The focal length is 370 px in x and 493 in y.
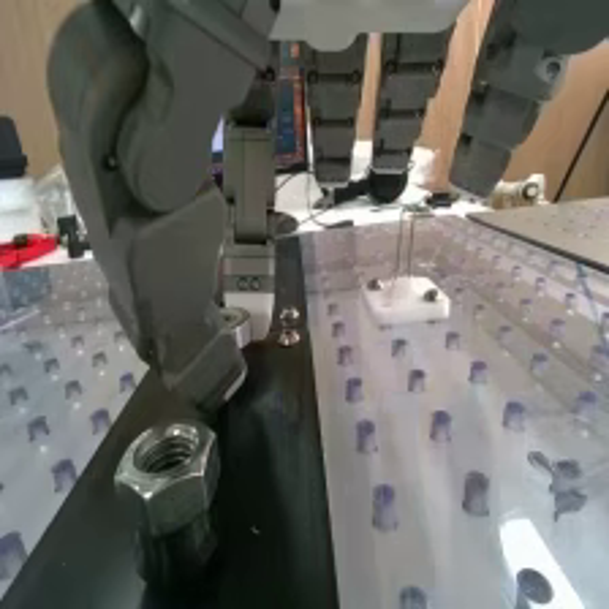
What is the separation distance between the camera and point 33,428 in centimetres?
14.2

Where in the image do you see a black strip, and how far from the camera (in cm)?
[273, 449], 10.5 cm

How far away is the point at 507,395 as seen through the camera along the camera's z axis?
12.9 centimetres

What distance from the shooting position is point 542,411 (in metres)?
0.120

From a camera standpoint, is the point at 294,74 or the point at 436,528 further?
the point at 294,74

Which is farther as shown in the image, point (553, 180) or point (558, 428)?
point (553, 180)

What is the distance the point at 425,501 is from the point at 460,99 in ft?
8.851

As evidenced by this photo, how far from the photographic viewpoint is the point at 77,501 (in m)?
0.095

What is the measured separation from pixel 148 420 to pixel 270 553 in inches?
2.53

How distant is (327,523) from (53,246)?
104.2cm

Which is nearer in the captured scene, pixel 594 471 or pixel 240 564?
pixel 240 564

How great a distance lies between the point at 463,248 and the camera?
0.967 ft

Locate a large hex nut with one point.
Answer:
(169, 468)

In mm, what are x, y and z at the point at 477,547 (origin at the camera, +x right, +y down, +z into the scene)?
(38, 42, 84)

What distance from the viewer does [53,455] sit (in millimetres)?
127

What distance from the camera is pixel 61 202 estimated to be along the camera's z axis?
106.9 centimetres

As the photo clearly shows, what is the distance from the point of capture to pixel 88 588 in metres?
0.075

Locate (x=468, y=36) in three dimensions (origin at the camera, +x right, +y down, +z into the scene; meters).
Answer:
(1.011, -1.265, 2.325)

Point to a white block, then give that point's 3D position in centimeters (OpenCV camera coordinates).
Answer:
(406, 300), at (5.0, -0.1, 19.2)

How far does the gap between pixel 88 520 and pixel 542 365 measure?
15.5 centimetres
